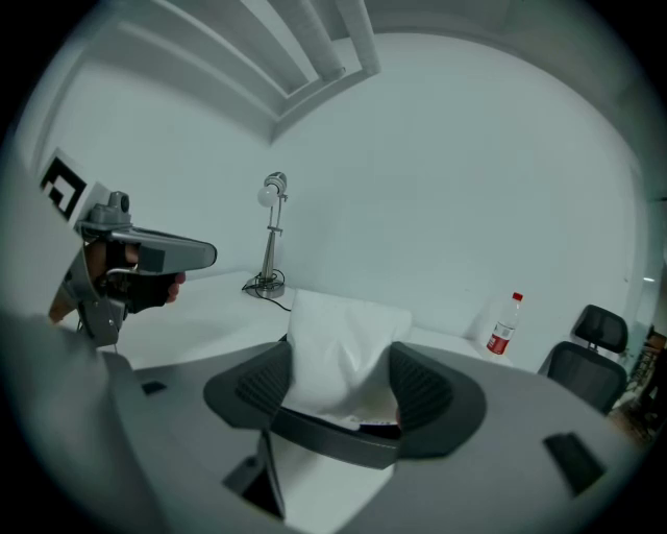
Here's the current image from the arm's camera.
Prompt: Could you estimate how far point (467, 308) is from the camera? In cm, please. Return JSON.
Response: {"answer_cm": 46.5}

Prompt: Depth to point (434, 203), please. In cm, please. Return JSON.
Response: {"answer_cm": 47.6}

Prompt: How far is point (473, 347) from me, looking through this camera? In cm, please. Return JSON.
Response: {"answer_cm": 41.4}

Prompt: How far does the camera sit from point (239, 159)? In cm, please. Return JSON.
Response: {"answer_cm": 58.0}

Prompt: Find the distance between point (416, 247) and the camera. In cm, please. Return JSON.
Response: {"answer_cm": 51.4}

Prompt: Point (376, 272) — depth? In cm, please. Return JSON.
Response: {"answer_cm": 57.1}

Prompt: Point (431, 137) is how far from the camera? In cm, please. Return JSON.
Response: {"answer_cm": 44.0}

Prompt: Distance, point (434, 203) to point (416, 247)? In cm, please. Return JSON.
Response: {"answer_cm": 16.7}

